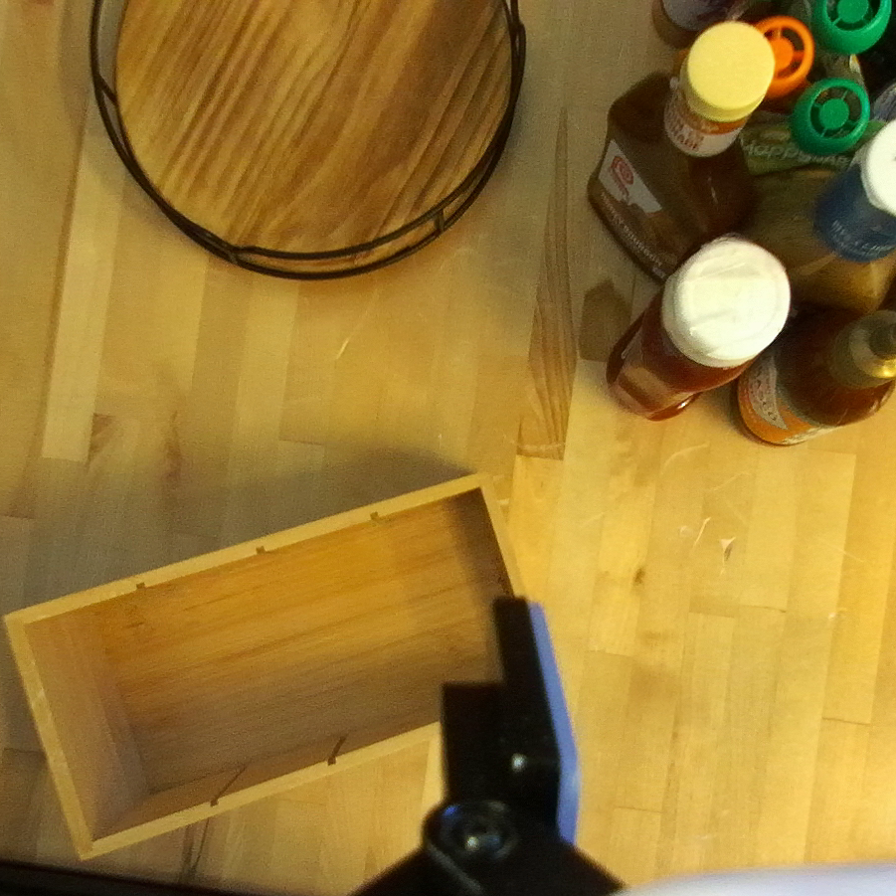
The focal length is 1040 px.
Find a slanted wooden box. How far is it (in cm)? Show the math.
Pixel: (230, 672)
Edge pixels: (41, 738), (515, 590)
Span in pixels = sqrt((515 - 41)^2 + (738 - 590)^2) = 497 px
True span: about 26.5 cm
Distance = focal length * true span / span in pixels = 1040 * 26.5 / 497 = 55.5 cm
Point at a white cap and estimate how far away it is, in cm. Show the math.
Pixel: (727, 288)
Edge pixels: (678, 348), (776, 258)
Span in pixels = sqrt((776 - 678)^2 + (348 - 258)^2) = 133 px
True span: about 5.9 cm
Distance = focal length * true span / span in pixels = 1040 * 5.9 / 133 = 46.1 cm
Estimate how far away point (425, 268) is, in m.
0.62
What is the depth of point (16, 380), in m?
0.63
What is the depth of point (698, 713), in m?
0.61
